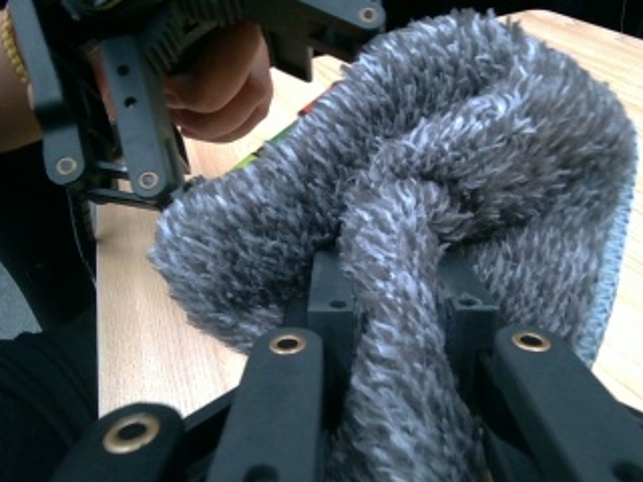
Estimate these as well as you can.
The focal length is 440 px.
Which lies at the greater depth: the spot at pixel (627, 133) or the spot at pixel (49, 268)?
the spot at pixel (49, 268)
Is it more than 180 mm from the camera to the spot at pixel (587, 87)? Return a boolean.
false
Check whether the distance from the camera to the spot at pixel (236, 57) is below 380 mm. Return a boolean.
true
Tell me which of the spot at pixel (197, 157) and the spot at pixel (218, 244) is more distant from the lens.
the spot at pixel (197, 157)
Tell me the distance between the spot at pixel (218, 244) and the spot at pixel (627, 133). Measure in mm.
roughly 86 mm
